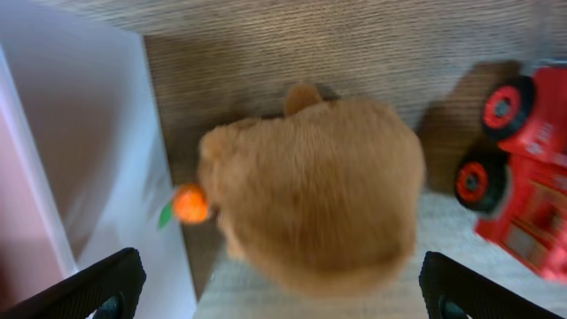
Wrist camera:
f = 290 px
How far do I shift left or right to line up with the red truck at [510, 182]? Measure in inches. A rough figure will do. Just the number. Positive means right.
5

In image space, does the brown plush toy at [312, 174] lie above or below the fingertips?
above

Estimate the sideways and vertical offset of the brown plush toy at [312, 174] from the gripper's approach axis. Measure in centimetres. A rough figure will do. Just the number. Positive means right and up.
(1, 2)

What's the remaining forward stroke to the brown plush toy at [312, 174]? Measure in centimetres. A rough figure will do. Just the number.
2

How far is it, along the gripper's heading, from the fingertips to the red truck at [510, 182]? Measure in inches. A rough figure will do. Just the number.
2

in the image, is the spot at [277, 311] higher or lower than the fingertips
lower

